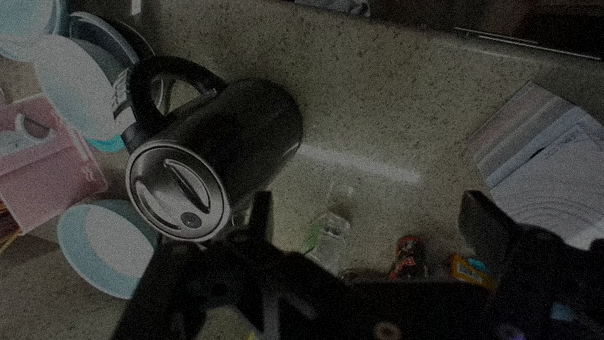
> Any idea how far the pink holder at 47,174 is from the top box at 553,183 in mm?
769 millimetres
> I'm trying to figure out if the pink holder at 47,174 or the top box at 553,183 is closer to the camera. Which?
the top box
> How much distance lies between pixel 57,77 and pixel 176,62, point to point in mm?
209 millimetres
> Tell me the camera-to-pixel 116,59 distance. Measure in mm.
511 millimetres
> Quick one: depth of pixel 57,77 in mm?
517 millimetres
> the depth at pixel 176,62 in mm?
453 millimetres
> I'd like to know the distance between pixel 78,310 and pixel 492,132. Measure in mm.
978 millimetres
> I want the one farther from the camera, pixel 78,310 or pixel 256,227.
pixel 78,310
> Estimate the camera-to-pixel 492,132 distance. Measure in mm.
449 millimetres
